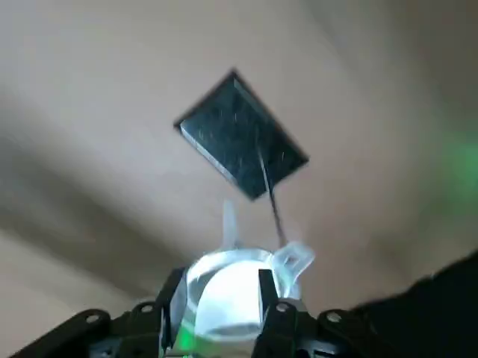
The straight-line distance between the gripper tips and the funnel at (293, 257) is 5.3 centimeters.
